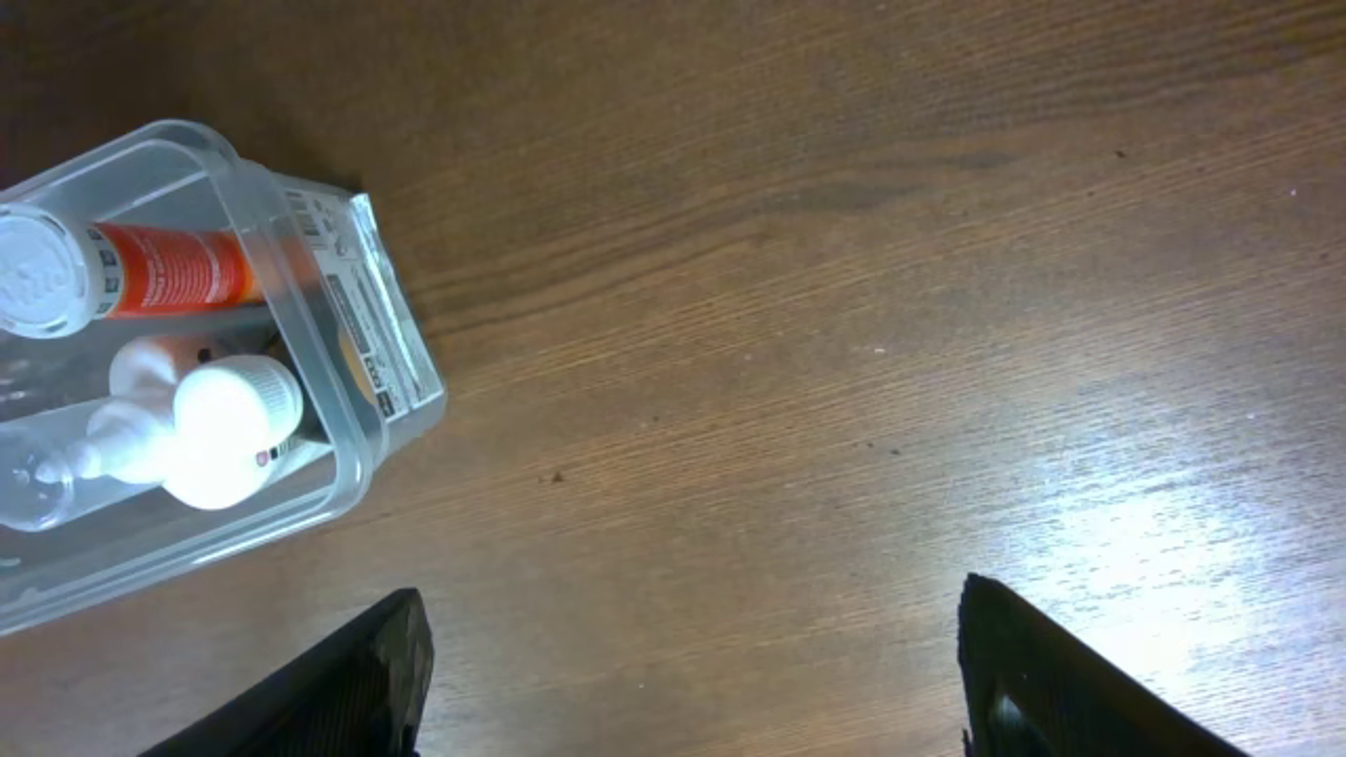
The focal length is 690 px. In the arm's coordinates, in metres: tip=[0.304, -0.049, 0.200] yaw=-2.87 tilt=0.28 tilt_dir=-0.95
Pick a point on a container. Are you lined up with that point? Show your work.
Container: pixel (165, 179)
Spot straight below the gripper: (716, 376)
Gap right in the picture ~ -0.175 m
Gap up in the picture ~ 0.076 m
Picture right, in the arm's axes = (cos(yaw), sin(yaw)) = (cos(-2.87), sin(-2.87)) = (-0.963, -0.268)
Picture up, in the arm's axes = (-sin(yaw), cos(yaw)) = (0.268, -0.963)
Move = gap right * picture right + gap up * picture up = -0.175 * (-0.963, -0.268) + 0.076 * (0.268, -0.963) = (0.189, -0.026) m
Goal = tip + move = (0.304, -0.049) + (0.189, -0.026) = (0.493, -0.075) m
Length of the move = sqrt(0.189**2 + (-0.026)**2) = 0.191 m
Lined up (within 0.02 m)? 0.191 >= 0.02, so no
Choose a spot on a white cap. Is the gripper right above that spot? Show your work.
White cap: pixel (240, 398)
Spot straight below the gripper: (716, 376)
Gap right in the picture ~ -0.139 m
Gap up in the picture ~ 0.009 m (measured in the arm's xy plane; from this camera angle, the point appears below the landing spot)
Picture right, in the arm's axes = (cos(yaw), sin(yaw)) = (cos(-2.87), sin(-2.87)) = (-0.963, -0.268)
Picture up, in the arm's axes = (-sin(yaw), cos(yaw)) = (0.268, -0.963)
Move = gap right * picture right + gap up * picture up = -0.139 * (-0.963, -0.268) + 0.009 * (0.268, -0.963) = (0.136, 0.029) m
Goal = tip + move = (0.304, -0.049) + (0.136, 0.029) = (0.440, -0.020) m
Length of the move = sqrt(0.136**2 + 0.029**2) = 0.139 m
Lined up (within 0.02 m)? 0.139 >= 0.02, so no
